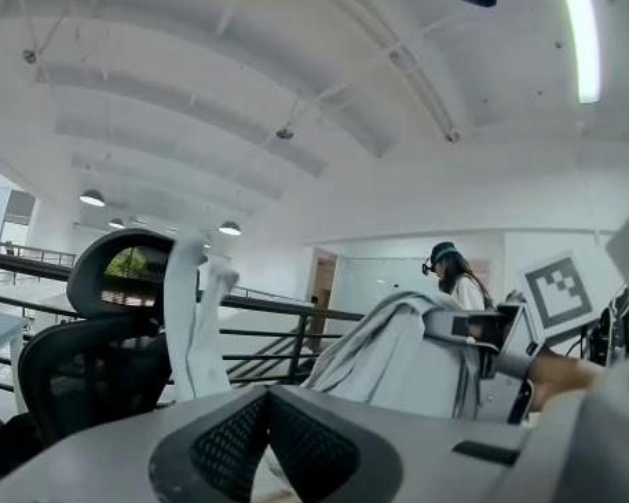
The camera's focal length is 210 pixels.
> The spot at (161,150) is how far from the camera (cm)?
The camera is 367.0 cm from the spot at (161,150).
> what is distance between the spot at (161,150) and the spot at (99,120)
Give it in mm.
Roughly 1507 mm in a straight line.
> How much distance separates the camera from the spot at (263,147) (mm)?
Depth: 3832 mm.
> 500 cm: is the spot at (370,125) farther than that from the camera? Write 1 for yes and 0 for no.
0
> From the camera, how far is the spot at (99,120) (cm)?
Looks like 247.0 cm.
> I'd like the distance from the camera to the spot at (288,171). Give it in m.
It's 4.678 m away.
